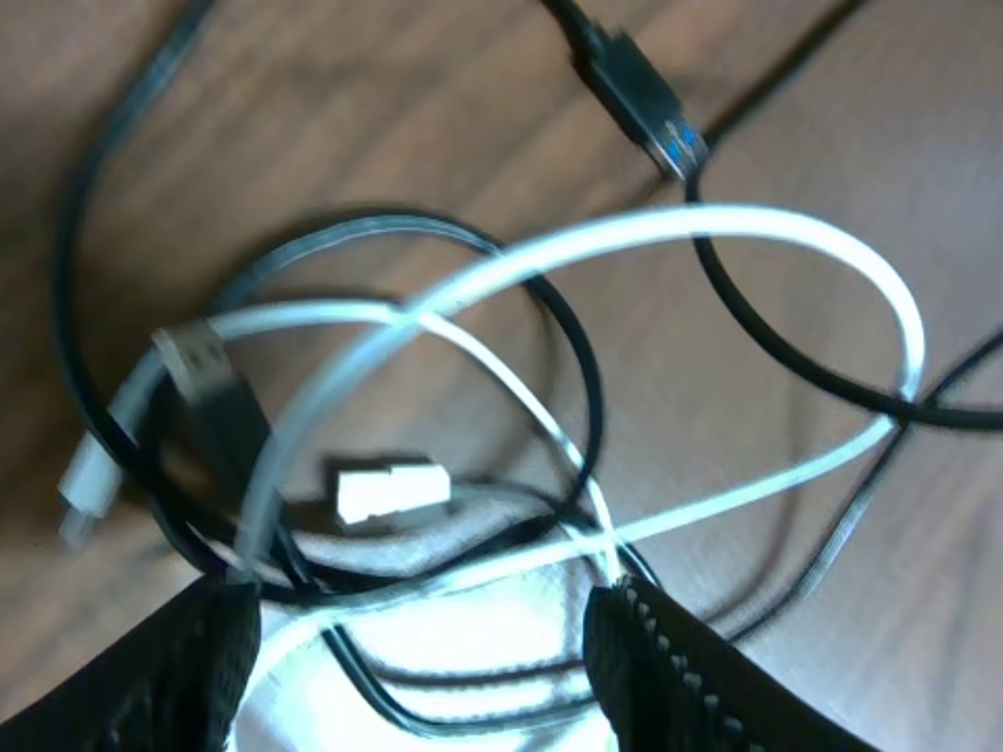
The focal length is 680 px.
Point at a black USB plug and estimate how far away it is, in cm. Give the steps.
Pixel: (625, 84)
Edges: (599, 101), (649, 63)
Size in pixels = sqrt((649 - 599)^2 + (101 - 63)^2) = 63 px
Actual size ≈ 1.6 cm
Depth = focal length * actual size / size in pixels = 680 * 1.6 / 63 = 17.3 cm
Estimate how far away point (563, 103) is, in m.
0.18
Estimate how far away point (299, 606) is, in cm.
14.0
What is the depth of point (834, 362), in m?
0.21
